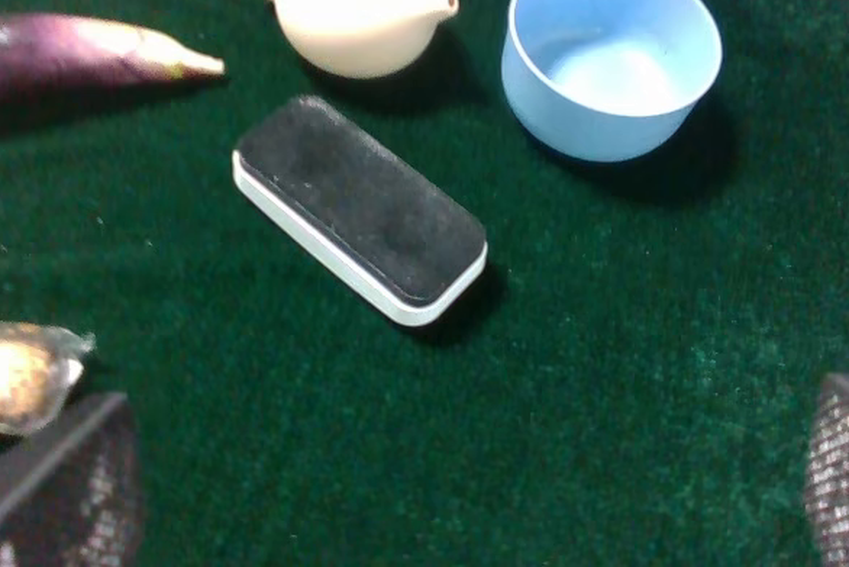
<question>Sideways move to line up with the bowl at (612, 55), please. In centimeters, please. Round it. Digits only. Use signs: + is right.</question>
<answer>10</answer>
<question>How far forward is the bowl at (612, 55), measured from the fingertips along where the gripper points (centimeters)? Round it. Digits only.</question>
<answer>42</answer>
